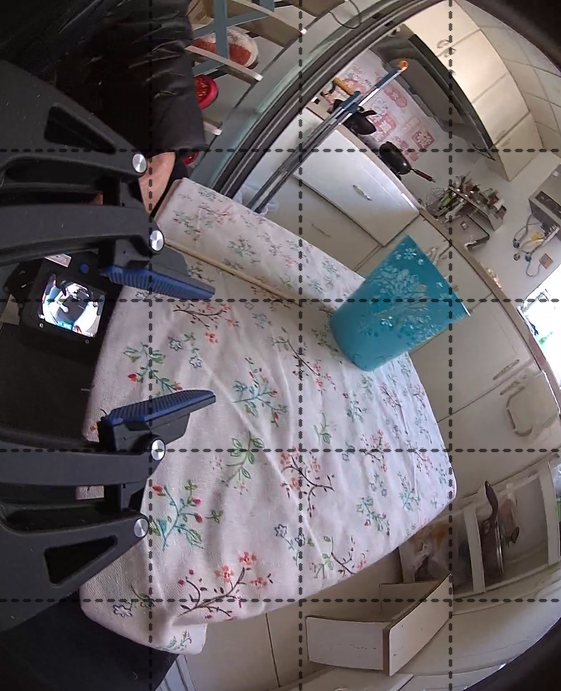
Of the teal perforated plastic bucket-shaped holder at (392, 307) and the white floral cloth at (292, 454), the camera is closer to the white floral cloth.
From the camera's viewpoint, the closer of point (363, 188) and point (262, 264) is point (262, 264).
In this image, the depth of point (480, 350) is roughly 87 cm.
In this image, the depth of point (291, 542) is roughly 14 cm.
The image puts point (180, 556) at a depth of 9 cm.
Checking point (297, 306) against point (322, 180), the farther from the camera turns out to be point (322, 180).
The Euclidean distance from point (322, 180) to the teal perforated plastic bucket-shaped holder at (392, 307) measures 116 cm.
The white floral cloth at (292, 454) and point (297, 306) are 19 cm apart.
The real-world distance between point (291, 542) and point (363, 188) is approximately 147 cm.
